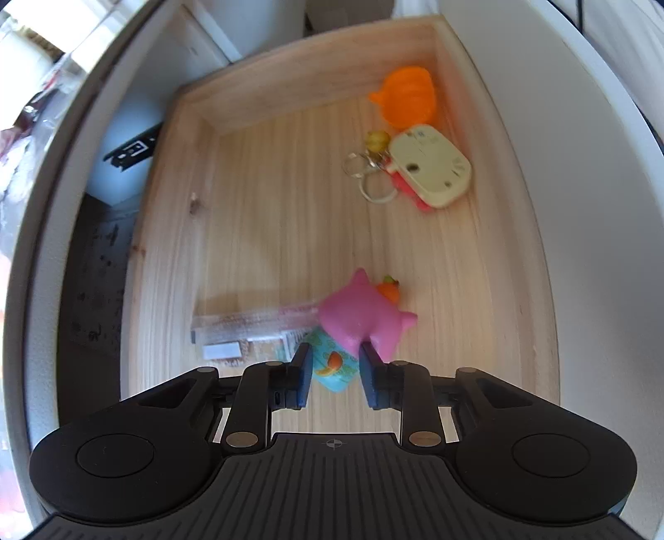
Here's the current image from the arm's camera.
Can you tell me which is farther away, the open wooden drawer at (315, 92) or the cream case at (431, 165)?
the open wooden drawer

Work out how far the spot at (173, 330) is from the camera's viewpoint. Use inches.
8.1 in

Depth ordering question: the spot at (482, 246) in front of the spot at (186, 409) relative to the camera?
no

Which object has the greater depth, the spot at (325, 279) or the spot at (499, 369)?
the spot at (325, 279)

